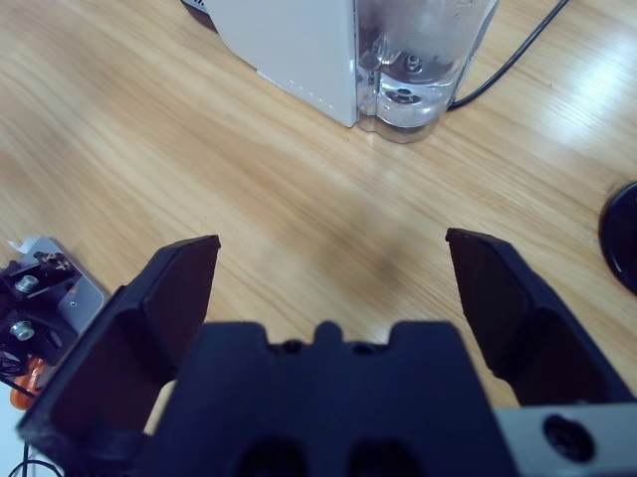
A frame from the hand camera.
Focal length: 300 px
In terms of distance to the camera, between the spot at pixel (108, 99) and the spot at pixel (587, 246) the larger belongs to the spot at pixel (108, 99).
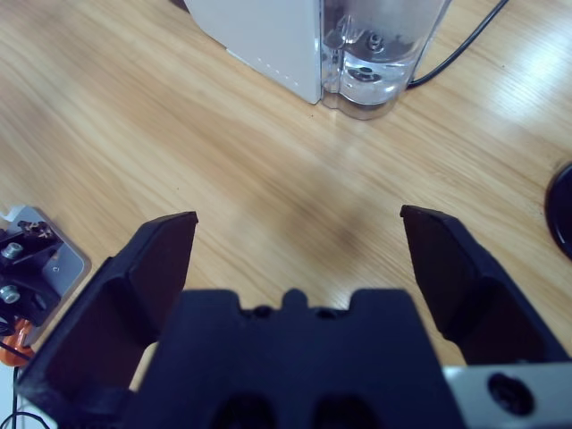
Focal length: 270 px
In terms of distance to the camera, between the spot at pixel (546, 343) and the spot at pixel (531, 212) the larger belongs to the spot at pixel (531, 212).
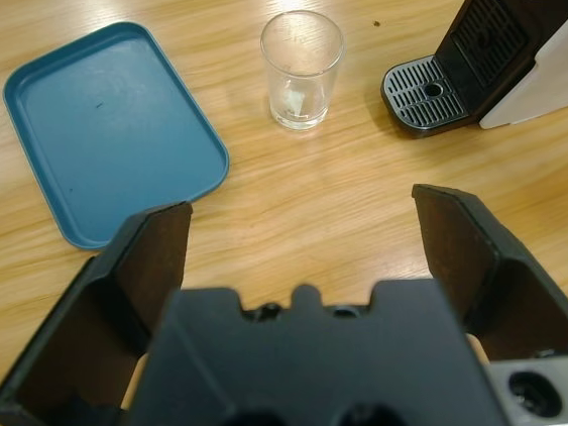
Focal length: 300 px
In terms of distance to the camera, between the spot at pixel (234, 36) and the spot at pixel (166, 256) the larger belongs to the spot at pixel (234, 36).
